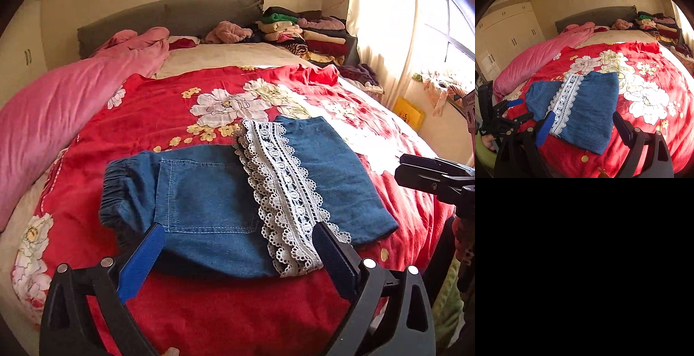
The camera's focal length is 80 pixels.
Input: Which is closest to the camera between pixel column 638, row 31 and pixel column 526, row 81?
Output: Pixel column 526, row 81
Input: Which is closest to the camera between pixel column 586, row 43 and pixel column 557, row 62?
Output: Pixel column 557, row 62
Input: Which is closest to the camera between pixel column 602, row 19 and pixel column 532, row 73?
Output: Pixel column 532, row 73
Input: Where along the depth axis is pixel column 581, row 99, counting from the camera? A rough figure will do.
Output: 22 centimetres
